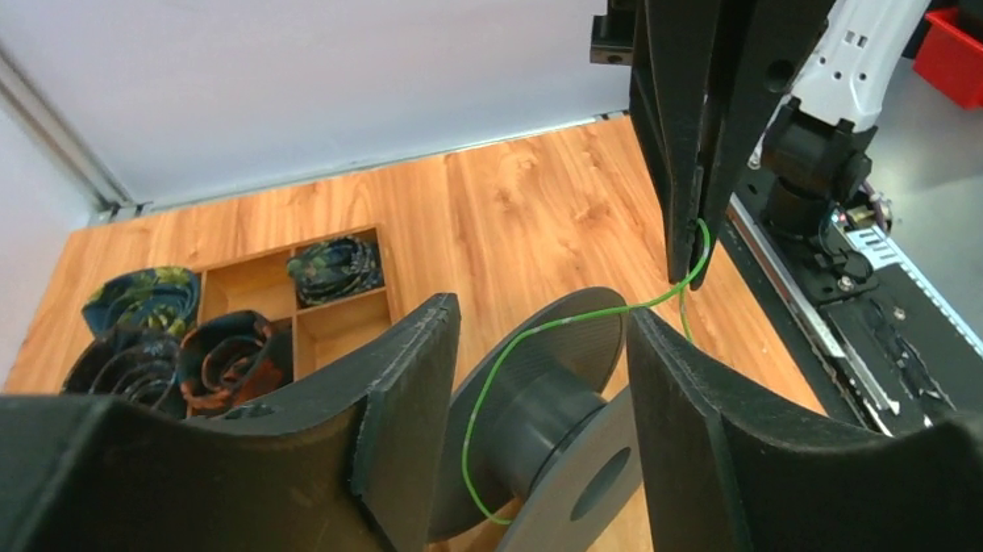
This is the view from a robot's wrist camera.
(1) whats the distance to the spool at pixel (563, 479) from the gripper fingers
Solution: 15.4 centimetres
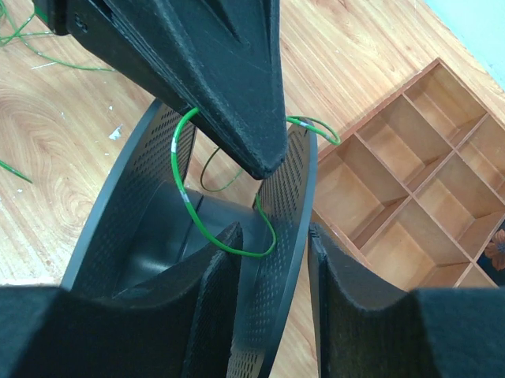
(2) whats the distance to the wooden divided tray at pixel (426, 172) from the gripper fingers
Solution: 26.6 centimetres
